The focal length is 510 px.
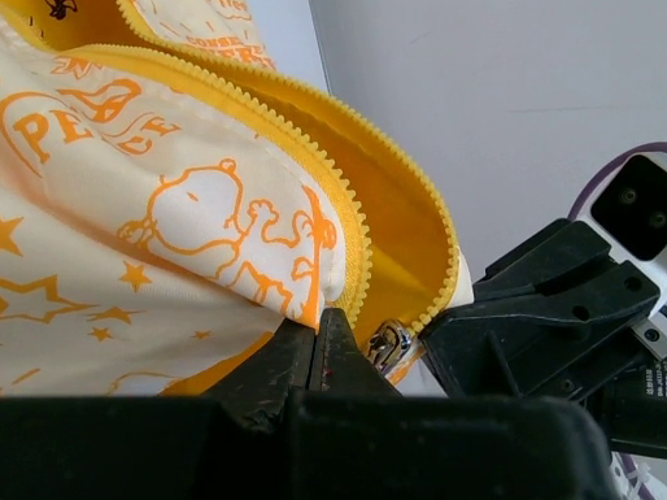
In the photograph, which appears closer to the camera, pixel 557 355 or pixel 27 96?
pixel 27 96

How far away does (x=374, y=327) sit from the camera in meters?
0.169

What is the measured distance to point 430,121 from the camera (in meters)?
0.695

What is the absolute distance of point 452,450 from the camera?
0.032 meters

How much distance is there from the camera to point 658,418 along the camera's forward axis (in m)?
0.228

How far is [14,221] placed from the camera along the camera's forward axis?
0.115 m

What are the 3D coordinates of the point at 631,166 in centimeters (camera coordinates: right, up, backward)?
(15.1, 4.2, -25.5)

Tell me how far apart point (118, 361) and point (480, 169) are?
607 mm

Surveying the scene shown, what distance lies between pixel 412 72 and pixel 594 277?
53.9cm

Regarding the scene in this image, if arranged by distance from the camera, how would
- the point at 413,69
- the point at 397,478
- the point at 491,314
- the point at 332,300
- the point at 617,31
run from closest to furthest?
the point at 397,478, the point at 332,300, the point at 491,314, the point at 617,31, the point at 413,69

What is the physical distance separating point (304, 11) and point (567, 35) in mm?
322

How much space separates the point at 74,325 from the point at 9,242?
26 mm

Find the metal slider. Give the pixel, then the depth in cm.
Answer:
[389,344], 16.1 cm

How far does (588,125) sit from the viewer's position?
1.964ft

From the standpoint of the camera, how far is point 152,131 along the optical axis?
0.133 m

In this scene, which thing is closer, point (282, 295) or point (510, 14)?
point (282, 295)

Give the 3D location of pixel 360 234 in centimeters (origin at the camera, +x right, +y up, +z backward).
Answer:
(0.8, 0.5, -15.1)

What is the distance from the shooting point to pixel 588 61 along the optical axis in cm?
58.9
